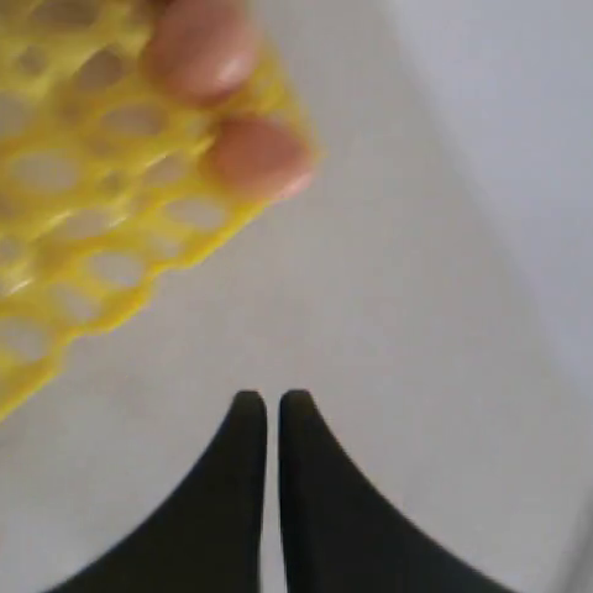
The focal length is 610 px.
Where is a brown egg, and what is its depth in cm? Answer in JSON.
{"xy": [200, 54], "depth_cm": 24.1}
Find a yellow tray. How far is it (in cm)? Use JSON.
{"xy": [50, 188], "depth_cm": 24.5}
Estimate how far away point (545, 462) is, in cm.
56.8
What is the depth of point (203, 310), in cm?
30.8
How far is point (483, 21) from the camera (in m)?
0.39
